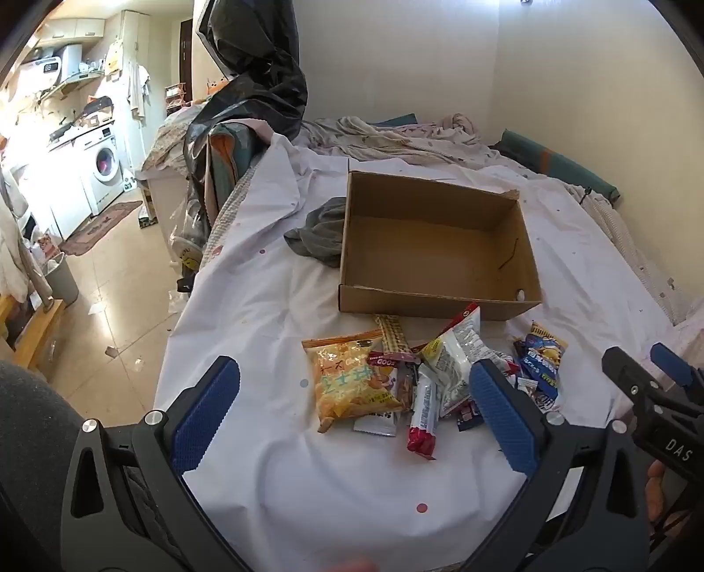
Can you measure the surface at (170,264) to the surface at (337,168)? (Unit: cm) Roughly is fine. around 99 cm
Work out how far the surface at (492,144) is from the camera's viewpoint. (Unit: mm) around 1558 mm
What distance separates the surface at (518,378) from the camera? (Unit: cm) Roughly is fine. around 25 cm
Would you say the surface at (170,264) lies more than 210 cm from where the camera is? no
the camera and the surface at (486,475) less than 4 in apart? no
